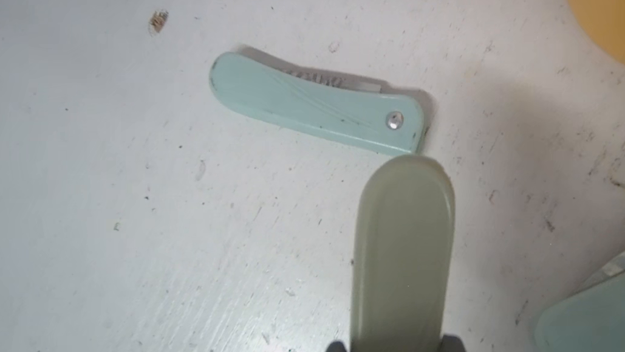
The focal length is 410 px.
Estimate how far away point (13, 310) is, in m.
0.19
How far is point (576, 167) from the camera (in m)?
0.14
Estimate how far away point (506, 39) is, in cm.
15.7
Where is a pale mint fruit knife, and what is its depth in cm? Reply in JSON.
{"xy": [369, 120], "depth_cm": 16.1}
